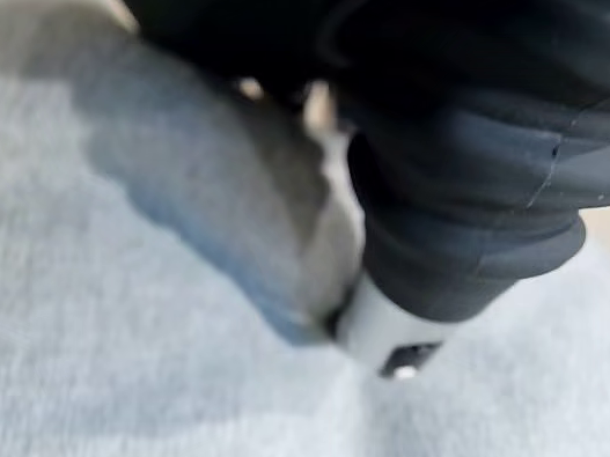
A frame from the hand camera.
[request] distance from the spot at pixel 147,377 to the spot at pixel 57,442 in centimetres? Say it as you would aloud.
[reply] two centimetres
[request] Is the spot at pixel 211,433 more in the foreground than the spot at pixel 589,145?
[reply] no
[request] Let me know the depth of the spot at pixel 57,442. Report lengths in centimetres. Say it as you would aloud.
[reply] eight centimetres
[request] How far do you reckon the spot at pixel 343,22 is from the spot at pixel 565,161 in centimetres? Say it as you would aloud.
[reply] five centimetres
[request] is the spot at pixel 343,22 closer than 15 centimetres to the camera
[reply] yes
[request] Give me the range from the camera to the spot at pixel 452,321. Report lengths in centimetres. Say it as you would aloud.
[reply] nine centimetres
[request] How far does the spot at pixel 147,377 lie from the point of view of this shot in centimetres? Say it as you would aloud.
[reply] nine centimetres
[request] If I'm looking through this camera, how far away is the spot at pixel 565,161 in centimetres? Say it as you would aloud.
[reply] seven centimetres
